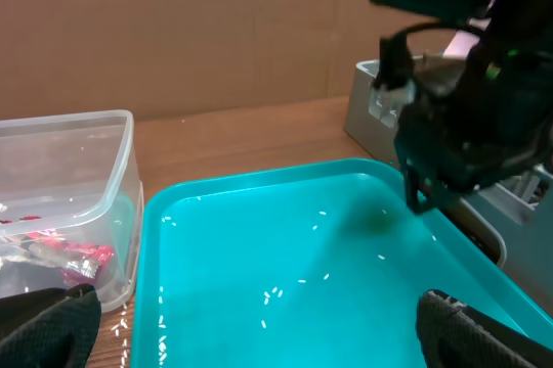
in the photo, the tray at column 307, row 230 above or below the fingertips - above
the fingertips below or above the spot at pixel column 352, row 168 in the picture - below
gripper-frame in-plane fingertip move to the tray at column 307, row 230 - right by 5.0cm, down by 12.1cm
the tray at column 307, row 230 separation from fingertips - 25.3cm
